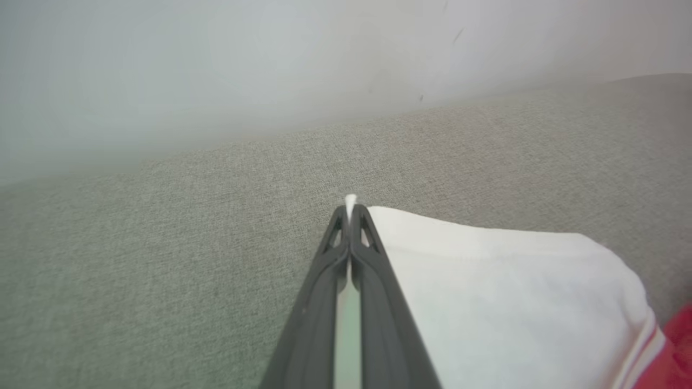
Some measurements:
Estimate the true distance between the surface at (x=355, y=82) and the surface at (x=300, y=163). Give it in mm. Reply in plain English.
Measured point to point, the surface at (x=355, y=82) and the surface at (x=300, y=163) are 194 mm apart.

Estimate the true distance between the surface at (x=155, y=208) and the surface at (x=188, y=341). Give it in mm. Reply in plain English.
Measured point to point, the surface at (x=155, y=208) and the surface at (x=188, y=341) are 77 mm apart.

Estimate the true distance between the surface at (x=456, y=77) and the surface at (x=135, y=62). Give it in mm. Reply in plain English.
Measured point to point, the surface at (x=456, y=77) and the surface at (x=135, y=62) are 381 mm apart.

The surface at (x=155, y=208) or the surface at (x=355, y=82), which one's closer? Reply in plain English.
Weighing the surface at (x=355, y=82) against the surface at (x=155, y=208) for camera distance, the nearer is the surface at (x=155, y=208).

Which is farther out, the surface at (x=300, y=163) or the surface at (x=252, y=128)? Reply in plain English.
Depth comparison of the surface at (x=300, y=163) and the surface at (x=252, y=128): the farther is the surface at (x=252, y=128).

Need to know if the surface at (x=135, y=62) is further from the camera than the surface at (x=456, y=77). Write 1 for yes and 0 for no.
0

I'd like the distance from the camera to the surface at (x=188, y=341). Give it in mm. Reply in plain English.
The surface at (x=188, y=341) sits 95 mm from the camera.

